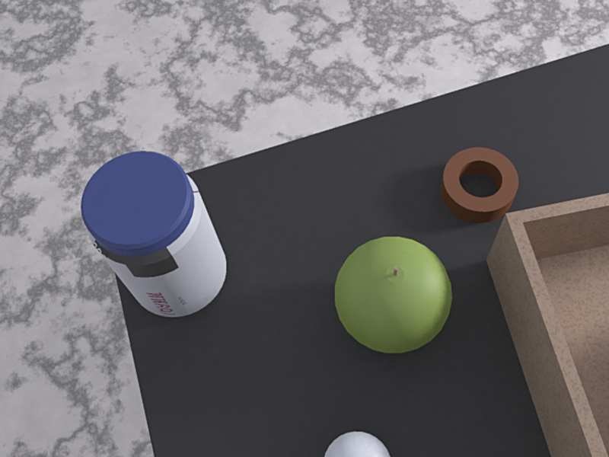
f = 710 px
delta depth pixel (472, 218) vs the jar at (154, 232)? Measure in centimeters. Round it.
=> 12
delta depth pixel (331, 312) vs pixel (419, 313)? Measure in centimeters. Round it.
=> 7
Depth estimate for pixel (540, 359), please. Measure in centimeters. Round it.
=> 44
